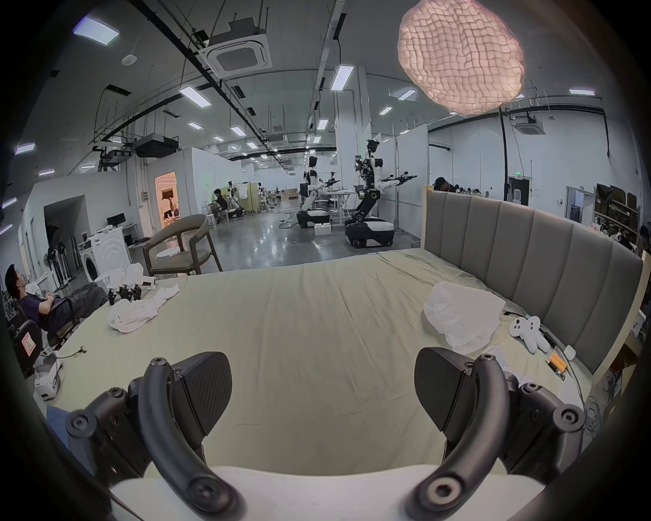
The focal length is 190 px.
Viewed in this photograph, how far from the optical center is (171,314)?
22.91 inches

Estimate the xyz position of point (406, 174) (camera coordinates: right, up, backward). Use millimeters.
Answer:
(1099, 1178, -2313)

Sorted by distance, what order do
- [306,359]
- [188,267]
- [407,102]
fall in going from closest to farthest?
[306,359] → [188,267] → [407,102]

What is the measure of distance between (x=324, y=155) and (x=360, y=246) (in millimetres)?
5821

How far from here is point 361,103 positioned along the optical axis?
4696 millimetres

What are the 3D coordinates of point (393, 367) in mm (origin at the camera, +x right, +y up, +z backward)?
(155, -244, -382)

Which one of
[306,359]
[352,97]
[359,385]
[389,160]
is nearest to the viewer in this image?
[359,385]

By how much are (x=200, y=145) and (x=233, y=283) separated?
826.8cm

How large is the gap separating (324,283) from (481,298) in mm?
585

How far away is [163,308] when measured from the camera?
61.7cm

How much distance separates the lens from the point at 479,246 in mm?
649

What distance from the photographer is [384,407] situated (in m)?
0.29

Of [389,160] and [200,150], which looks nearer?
[389,160]

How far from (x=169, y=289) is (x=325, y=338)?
822 millimetres

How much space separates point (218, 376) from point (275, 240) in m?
3.51

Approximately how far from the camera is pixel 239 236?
4.14 metres

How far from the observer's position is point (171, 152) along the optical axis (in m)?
4.77

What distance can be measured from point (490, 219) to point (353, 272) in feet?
2.12

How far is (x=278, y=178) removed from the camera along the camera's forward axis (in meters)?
6.92

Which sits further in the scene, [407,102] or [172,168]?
[407,102]

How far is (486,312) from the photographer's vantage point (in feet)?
1.38

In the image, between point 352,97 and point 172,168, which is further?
point 172,168

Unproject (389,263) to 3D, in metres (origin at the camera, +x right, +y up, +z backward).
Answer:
(0.313, -0.012, -0.919)
